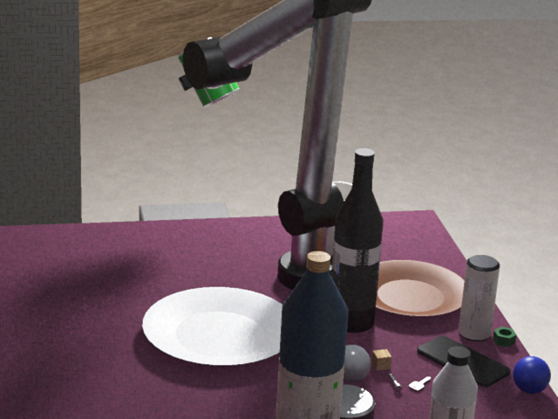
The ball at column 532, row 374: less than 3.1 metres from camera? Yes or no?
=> Yes.
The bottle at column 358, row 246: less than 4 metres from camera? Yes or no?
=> Yes.
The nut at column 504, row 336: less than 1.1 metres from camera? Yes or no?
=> No.
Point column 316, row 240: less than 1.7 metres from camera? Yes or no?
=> No.
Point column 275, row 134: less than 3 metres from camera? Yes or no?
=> No.
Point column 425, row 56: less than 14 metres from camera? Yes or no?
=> Yes.
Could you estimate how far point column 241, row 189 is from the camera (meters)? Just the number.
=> 4.92
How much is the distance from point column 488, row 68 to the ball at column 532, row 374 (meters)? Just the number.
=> 4.32
